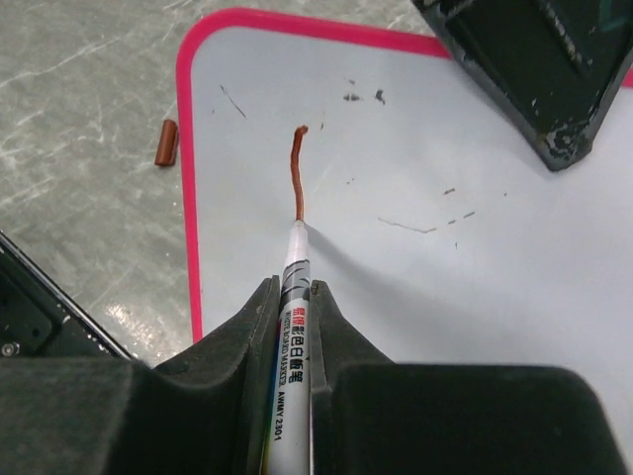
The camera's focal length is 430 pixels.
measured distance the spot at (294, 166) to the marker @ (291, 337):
8.2 centimetres
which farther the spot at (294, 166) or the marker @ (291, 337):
the spot at (294, 166)
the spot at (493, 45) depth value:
12.4 centimetres
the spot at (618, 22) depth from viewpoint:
11.8 centimetres
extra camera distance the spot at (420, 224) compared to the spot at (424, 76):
3.1 centimetres
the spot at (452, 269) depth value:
19.0 centimetres
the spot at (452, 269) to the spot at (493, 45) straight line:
9.6 centimetres
